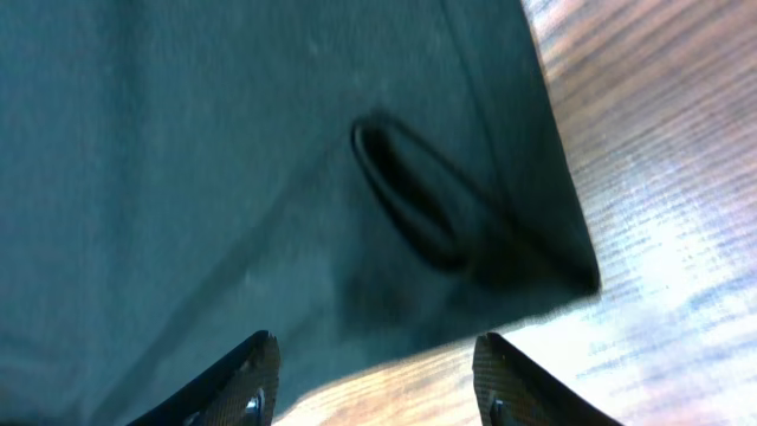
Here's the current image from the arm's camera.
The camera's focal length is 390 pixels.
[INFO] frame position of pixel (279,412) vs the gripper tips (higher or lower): lower
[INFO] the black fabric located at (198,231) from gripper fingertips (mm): 99
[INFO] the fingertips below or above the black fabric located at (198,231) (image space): below
